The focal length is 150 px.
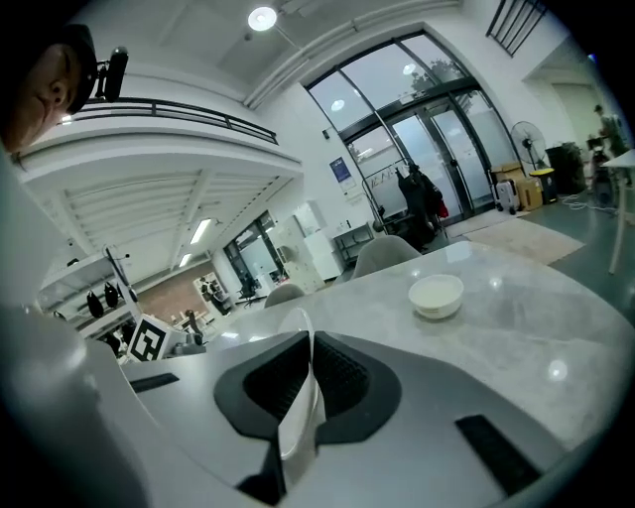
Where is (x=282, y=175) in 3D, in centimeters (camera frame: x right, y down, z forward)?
(-62.8, -166.4, 273.6)

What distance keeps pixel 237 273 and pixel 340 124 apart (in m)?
5.27

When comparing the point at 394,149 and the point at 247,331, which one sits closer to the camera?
the point at 247,331

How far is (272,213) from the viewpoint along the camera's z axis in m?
3.74

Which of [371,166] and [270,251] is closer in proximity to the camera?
[371,166]

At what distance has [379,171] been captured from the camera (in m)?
2.44

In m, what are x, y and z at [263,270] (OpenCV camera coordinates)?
(-1.573, 0.389, 4.541)

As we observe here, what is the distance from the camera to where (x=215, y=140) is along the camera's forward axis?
1382mm

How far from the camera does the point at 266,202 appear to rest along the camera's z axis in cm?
370.4

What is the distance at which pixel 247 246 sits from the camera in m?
4.89

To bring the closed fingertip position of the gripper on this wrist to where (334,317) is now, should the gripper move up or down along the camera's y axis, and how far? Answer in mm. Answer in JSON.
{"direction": "down", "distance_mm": 111}

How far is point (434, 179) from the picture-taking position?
2215 millimetres

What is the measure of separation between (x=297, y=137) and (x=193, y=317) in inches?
192.37

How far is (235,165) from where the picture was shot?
68.63 inches

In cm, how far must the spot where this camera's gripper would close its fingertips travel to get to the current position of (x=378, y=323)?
25.1

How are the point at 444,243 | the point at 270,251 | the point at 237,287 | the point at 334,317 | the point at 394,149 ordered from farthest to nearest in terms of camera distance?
the point at 237,287 → the point at 270,251 → the point at 394,149 → the point at 444,243 → the point at 334,317

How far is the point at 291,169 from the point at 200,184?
166.2 cm

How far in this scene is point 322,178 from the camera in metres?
2.91

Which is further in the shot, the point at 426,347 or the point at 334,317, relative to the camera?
the point at 334,317

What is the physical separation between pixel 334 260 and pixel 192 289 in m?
4.66

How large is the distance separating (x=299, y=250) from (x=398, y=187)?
2.39 m

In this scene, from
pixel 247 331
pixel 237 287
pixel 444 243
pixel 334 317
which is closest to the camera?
pixel 334 317

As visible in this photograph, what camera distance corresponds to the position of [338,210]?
3006 mm

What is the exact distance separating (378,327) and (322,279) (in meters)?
2.90

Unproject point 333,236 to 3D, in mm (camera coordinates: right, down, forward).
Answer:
(428, -452, 3121)

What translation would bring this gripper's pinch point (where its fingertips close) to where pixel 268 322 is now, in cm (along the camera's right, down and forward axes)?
(-17.3, 20.6, 44.8)

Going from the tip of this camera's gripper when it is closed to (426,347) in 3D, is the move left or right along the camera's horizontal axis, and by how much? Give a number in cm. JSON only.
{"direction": "right", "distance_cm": 18.3}
